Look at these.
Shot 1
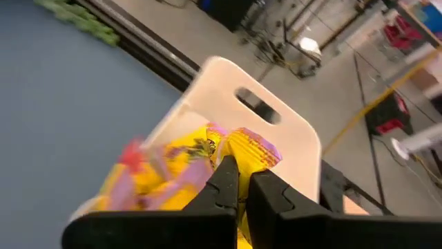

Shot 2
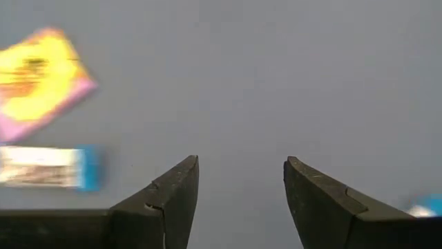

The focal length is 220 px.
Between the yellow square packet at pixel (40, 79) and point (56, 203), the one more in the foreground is point (56, 203).
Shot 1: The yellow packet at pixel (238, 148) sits 0.3 ft from the camera.
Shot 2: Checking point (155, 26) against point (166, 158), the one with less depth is point (166, 158).
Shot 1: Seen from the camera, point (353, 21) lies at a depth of 8.5 ft.
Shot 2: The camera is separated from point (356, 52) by 0.6 ft.
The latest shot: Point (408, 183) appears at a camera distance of 0.5 ft.
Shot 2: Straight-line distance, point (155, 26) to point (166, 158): 0.4 ft.
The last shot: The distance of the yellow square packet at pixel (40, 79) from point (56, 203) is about 0.3 ft.
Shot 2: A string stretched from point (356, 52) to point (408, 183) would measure 0.3 ft.
